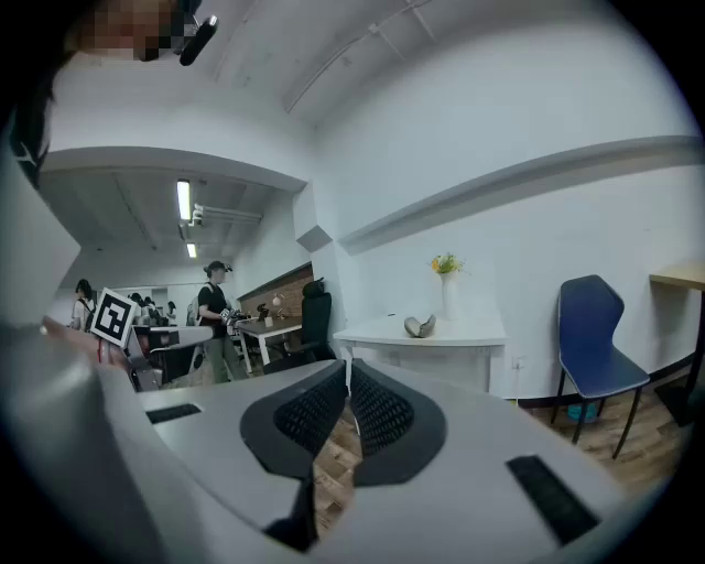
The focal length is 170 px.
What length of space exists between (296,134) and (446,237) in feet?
6.57

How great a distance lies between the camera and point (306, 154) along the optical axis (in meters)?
1.62

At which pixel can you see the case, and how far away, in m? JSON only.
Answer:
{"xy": [419, 327], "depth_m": 0.663}

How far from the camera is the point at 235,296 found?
5.16 metres

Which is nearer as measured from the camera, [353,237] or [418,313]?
[418,313]

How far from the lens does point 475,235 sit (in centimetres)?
90.7

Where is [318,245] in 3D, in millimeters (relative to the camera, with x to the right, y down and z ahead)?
(-341, -351, 1671)

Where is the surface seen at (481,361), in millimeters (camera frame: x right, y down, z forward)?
(853, 544, 863)

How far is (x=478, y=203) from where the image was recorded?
86.9 centimetres

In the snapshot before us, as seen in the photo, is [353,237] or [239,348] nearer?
[353,237]

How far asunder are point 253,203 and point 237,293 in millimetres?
3454

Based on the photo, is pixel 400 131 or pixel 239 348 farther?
pixel 239 348

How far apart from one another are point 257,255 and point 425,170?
3.57 m

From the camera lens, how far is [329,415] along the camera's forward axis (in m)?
0.08

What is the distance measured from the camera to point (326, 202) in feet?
5.16

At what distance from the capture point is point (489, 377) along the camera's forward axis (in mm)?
822

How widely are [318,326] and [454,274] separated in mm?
1151

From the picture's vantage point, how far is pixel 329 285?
1.59 meters
